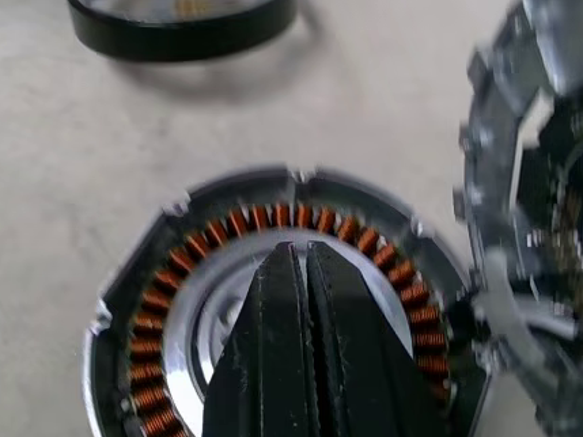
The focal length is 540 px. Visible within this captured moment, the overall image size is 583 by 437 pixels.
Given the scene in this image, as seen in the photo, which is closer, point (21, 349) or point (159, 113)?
point (21, 349)

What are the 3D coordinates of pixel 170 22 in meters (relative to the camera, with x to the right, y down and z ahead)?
(-0.034, -0.055, 0.144)

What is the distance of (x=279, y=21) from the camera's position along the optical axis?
16.7 cm

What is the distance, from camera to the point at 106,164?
0.155 metres

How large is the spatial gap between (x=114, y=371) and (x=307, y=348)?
0.165ft

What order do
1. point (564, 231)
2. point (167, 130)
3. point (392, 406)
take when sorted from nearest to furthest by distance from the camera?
1. point (392, 406)
2. point (564, 231)
3. point (167, 130)

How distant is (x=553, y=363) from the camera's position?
89 millimetres

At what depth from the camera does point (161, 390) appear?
4.10 inches

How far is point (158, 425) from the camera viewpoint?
101 millimetres

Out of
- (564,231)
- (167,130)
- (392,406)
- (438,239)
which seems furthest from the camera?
(167,130)

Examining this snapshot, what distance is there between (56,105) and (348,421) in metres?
0.146

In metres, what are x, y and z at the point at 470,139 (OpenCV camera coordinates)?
(0.034, -0.015, 0.104)

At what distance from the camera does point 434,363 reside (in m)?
0.109

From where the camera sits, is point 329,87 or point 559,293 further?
point 329,87

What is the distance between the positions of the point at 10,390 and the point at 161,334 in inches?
1.57

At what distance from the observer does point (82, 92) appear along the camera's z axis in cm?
17.0

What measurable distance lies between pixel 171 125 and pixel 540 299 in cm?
11.4

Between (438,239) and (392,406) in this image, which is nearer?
(392,406)

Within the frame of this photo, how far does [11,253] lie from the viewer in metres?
0.137

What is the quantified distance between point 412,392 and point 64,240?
0.105m

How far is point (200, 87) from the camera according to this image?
0.173 metres

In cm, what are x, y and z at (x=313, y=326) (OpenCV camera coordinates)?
(0.3, 1.5, 7.7)

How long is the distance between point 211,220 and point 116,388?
4.0cm
